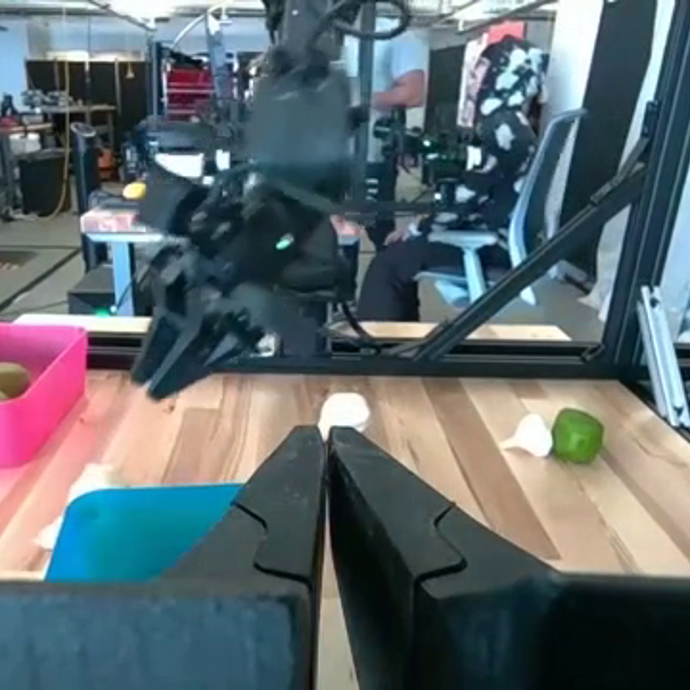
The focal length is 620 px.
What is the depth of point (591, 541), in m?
0.444
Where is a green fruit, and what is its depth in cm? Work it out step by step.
Location: (577, 428)
Opposite edges: (577, 411), (577, 462)
Size in pixels = 462 - 411 = 51 px
Real size ≈ 4.5 cm
Distance = focal length * real size / size in pixels = 620 * 4.5 / 51 = 54.7 cm
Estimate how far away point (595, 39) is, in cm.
372.7
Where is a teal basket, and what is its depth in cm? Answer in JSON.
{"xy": [135, 528], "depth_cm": 39.3}
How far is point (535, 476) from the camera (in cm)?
52.3
